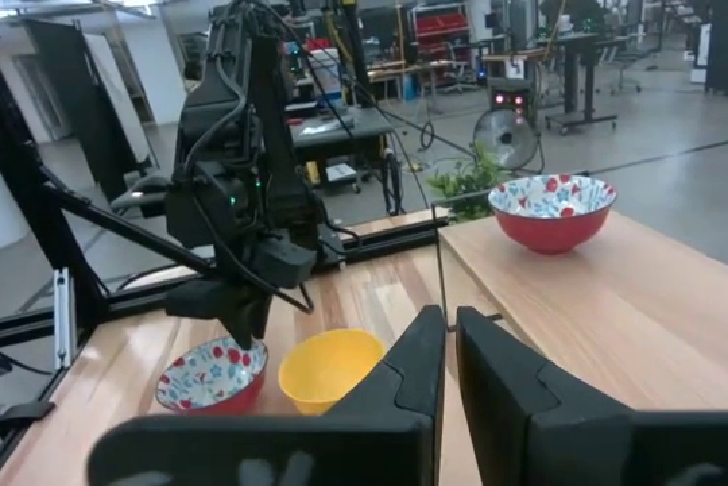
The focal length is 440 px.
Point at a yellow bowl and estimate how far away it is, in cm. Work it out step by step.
Location: (333, 358)
Edges: (289, 397), (366, 331)
Apparent size = sqrt((366 - 289)**2 + (397 - 331)**2) = 101 px
True size ~ 11.0 cm
Depth = focal length * true size / apparent size = 440 * 11.0 / 101 = 47.9 cm
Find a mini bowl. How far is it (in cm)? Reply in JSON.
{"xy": [210, 382], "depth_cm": 51.4}
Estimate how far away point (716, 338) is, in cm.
29.5
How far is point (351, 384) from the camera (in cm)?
49.9
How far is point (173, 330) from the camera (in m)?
0.66
